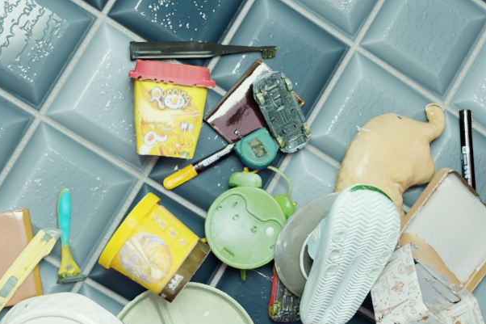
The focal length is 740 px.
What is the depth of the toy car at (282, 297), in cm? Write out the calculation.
Opposite edges: (276, 270), (274, 321)
Physical size across the line of sight: about 7.5 cm
Size in pixels = sqrt((276 - 274)^2 + (321 - 270)^2) = 51 px
Depth = focal length * physical size / size in pixels = 740 * 7.5 / 51 = 108.8 cm
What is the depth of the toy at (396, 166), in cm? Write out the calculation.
Opposite edges: (442, 107), (401, 215)
Physical size across the line of sight: about 16.9 cm
Size in pixels = sqrt((442 - 401)^2 + (215 - 107)^2) = 116 px
Depth = focal length * physical size / size in pixels = 740 * 16.9 / 116 = 107.8 cm
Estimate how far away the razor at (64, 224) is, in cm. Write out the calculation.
Opposite edges: (67, 188), (67, 283)
Physical size across the line of sight: about 13.2 cm
Size in pixels = 283 - 188 = 95 px
Depth = focal length * physical size / size in pixels = 740 * 13.2 / 95 = 102.8 cm
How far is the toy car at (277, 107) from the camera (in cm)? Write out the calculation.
Opposite edges: (265, 73), (301, 149)
Physical size across the line of sight: about 12.1 cm
Size in pixels = sqrt((301 - 265)^2 + (149 - 73)^2) = 84 px
Depth = focal length * physical size / size in pixels = 740 * 12.1 / 84 = 106.6 cm
